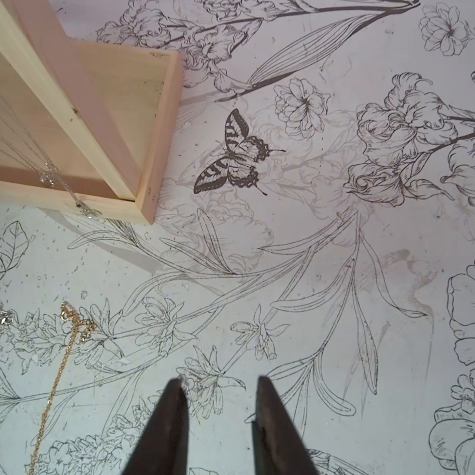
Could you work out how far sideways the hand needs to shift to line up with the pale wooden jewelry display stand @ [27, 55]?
left 8.1 centimeters

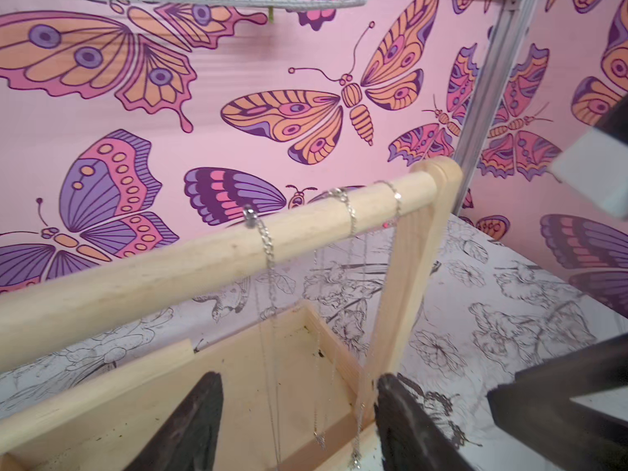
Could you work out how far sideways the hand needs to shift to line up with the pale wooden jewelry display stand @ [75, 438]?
left 20.6 centimeters

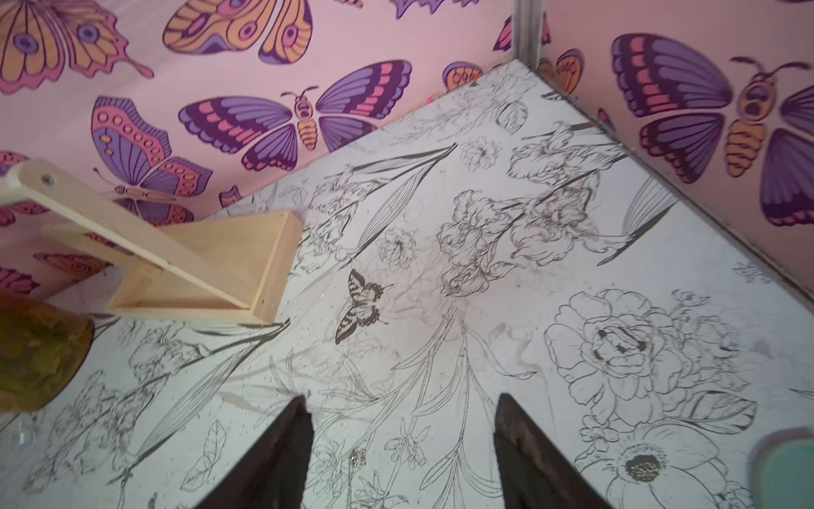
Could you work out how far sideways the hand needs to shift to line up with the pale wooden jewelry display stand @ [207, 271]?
left 21.4 centimeters

